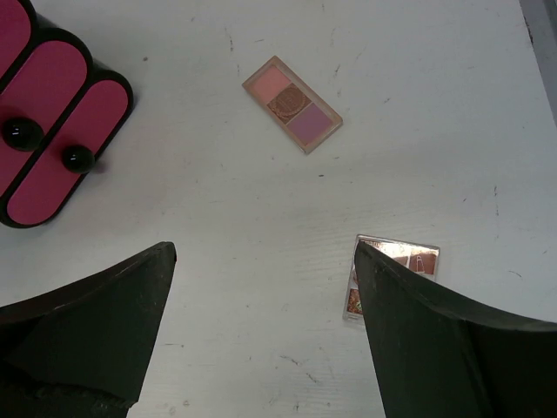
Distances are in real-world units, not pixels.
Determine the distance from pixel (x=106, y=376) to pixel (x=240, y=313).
Somewhere around 21.6 centimeters.

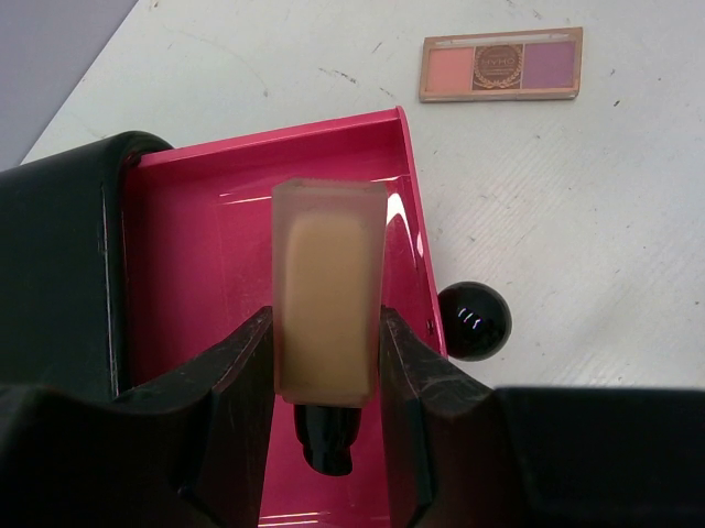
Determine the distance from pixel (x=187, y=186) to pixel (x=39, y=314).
Somewhere around 7.8 centimeters.

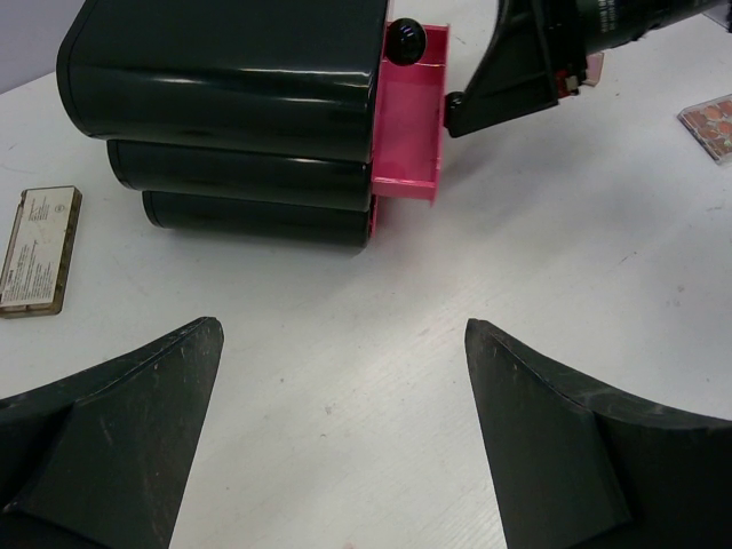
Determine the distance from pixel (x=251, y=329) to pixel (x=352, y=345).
Somewhere around 8.8 centimeters.

